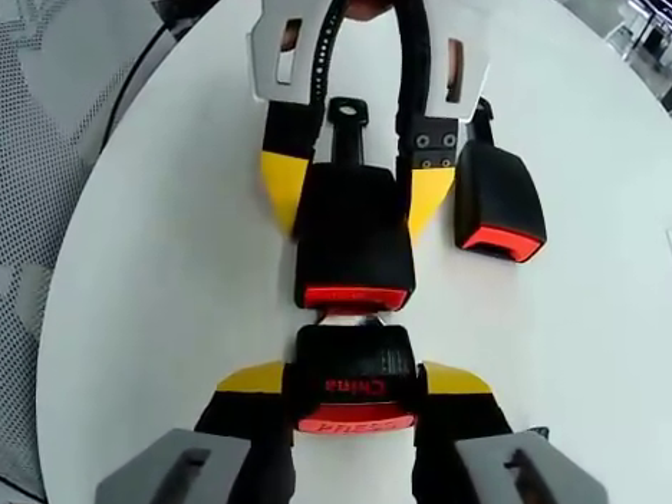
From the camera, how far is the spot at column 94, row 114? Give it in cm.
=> 18.7 centimetres
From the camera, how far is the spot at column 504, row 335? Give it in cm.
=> 14.4 centimetres
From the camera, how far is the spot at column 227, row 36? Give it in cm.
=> 25.0 centimetres
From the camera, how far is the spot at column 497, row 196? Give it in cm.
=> 14.7 centimetres
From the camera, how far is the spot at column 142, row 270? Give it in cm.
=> 14.2 centimetres
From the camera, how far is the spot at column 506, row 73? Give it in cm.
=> 26.8 centimetres
